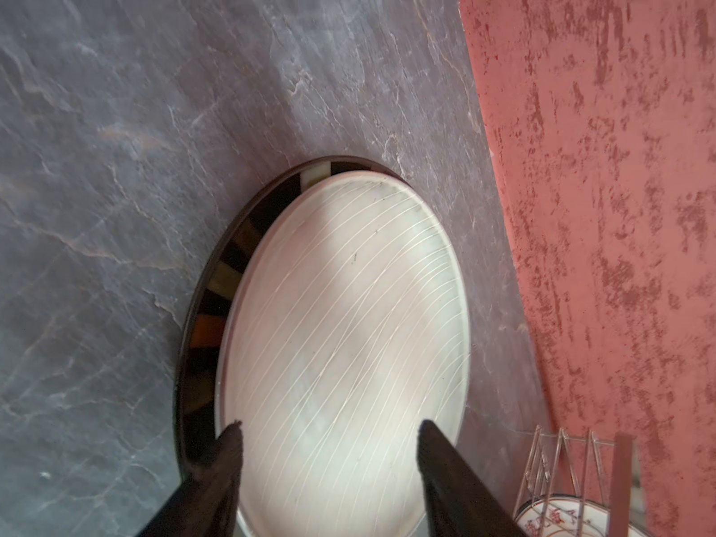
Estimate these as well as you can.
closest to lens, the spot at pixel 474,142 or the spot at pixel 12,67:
The spot at pixel 12,67
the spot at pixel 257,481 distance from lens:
5.1 inches
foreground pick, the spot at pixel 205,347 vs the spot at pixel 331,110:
The spot at pixel 205,347
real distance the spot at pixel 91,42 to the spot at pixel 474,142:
14.1 inches
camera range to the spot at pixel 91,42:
4.2 inches
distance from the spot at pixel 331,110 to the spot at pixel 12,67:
6.0 inches
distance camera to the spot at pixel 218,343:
4.5 inches
